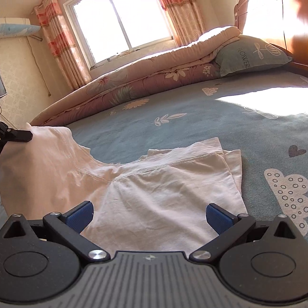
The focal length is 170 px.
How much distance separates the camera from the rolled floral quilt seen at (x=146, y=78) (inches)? 36.6 in.
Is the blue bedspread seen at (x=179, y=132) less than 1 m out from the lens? Yes.
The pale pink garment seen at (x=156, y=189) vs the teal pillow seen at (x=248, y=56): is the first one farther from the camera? No.
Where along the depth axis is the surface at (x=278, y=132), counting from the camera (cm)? 30.8 cm.
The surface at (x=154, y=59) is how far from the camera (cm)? 87.5 cm.
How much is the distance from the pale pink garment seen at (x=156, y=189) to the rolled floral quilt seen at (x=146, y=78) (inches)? 31.5 in.
